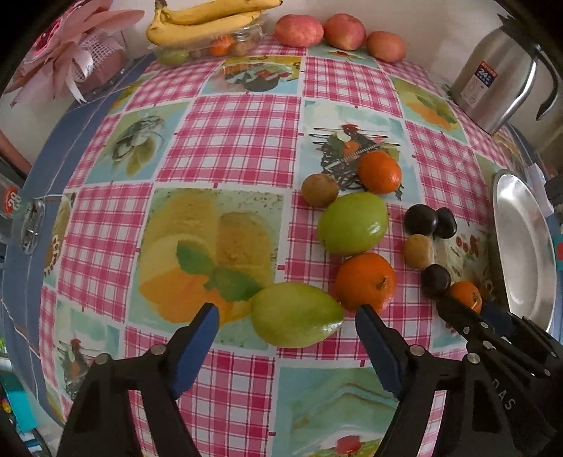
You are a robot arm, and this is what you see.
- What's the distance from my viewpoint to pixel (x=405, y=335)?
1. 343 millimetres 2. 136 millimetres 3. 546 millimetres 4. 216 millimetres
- 2.
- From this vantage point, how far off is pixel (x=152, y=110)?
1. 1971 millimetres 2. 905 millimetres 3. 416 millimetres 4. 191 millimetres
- 4.
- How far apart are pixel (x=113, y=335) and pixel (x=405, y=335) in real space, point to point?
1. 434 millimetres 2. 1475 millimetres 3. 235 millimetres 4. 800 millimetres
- 3.
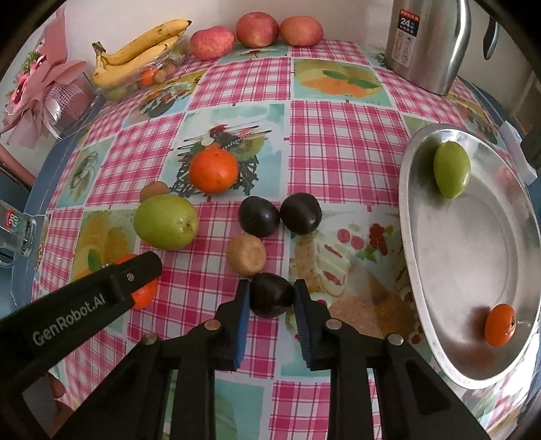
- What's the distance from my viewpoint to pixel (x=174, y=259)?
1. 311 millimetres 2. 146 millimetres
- 2.
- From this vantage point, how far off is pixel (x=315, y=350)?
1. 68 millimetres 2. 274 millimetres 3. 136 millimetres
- 1.
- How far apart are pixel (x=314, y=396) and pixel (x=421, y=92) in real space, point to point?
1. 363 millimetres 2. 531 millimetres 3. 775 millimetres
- 1.
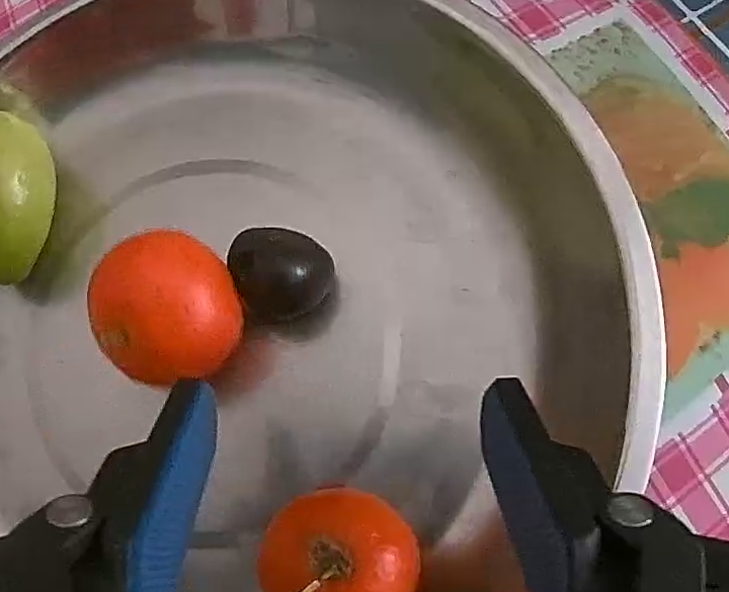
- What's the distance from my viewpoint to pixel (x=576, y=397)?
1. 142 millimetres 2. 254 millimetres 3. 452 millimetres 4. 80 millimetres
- 1.
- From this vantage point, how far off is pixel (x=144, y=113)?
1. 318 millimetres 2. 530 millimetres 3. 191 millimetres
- 3.
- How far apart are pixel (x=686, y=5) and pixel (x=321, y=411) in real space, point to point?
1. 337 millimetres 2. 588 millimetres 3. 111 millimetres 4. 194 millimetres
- 4.
